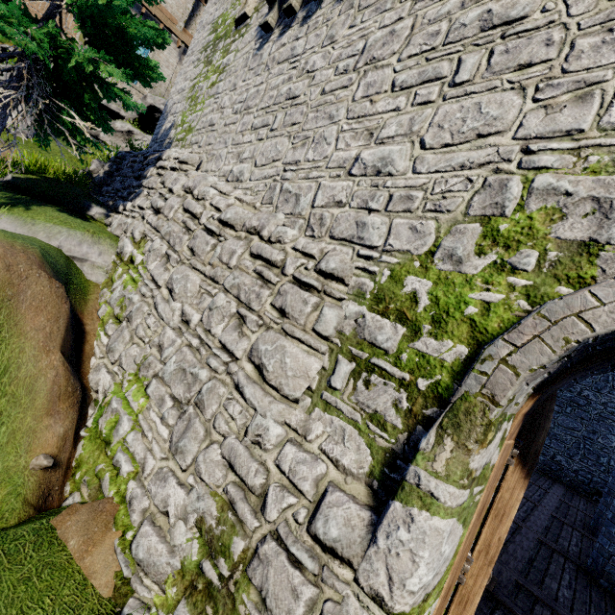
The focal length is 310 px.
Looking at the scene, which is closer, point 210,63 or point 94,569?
point 94,569

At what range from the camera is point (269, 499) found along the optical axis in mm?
2934

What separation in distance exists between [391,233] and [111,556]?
15.9 ft

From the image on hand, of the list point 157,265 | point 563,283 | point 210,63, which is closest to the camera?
point 563,283

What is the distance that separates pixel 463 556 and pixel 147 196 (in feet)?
31.8

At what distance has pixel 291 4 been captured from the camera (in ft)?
20.5

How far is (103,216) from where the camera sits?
9.56 m

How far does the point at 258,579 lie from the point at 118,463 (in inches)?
103

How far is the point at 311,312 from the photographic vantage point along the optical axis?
3.61 metres

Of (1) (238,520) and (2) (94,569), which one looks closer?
(1) (238,520)

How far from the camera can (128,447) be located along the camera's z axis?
422cm

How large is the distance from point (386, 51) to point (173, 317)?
16.5 feet

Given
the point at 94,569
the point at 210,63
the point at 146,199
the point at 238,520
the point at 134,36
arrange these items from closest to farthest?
the point at 238,520 < the point at 94,569 < the point at 134,36 < the point at 146,199 < the point at 210,63

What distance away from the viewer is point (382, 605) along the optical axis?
2.21m

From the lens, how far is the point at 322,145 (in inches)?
182

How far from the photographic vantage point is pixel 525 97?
278 centimetres

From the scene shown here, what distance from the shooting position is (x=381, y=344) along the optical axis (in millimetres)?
3053

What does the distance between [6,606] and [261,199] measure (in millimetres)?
5714

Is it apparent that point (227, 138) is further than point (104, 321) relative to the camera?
Yes

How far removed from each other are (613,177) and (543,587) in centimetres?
734

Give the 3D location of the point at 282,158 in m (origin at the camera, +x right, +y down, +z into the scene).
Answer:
(-0.42, -2.56, 5.28)

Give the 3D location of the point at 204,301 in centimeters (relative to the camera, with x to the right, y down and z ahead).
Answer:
(-161, -10, 479)

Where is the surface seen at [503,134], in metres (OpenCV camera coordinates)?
(1.79, -1.59, 2.82)
